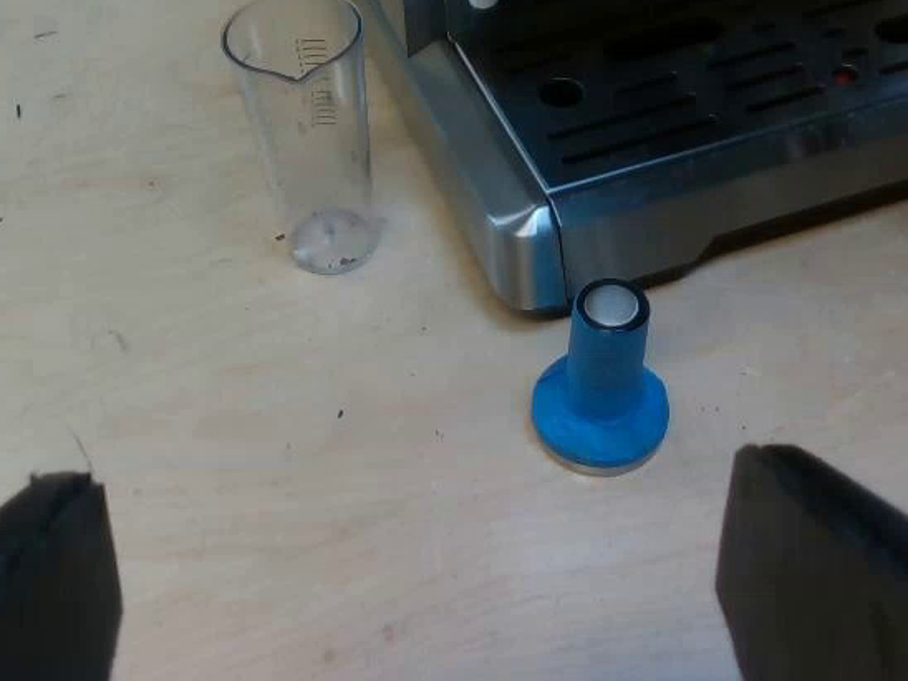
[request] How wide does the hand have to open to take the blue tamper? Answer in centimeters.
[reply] About 4.2 cm across.
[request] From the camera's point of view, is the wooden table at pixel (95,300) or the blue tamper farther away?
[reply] That's the wooden table.
